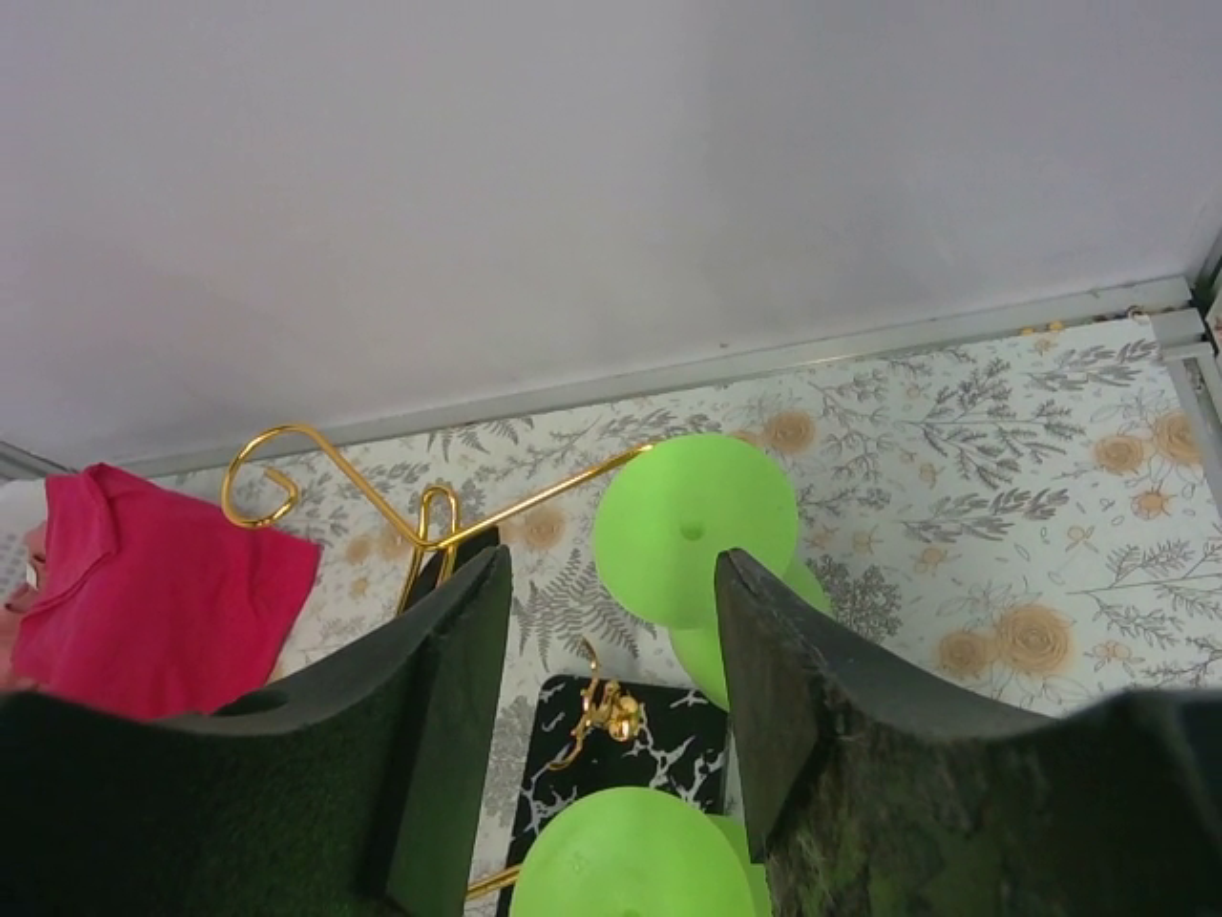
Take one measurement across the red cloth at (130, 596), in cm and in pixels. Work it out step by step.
Actual span ≈ 22.6 cm
Opposite edges: (44, 568), (279, 646)
Span in pixels = √((279 − 44)² + (646 − 568)²) = 248 px
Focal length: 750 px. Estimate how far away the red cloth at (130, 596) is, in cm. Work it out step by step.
Depth = focal length × actual span ÷ span in pixels = 750 × 22.6 ÷ 248 = 68.3 cm
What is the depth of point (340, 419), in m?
0.773
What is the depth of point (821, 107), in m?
0.430
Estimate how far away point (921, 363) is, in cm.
57.2
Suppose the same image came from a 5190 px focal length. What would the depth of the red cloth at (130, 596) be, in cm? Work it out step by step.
Depth = focal length × actual span ÷ span in pixels = 5190 × 22.6 ÷ 248 = 473.0 cm
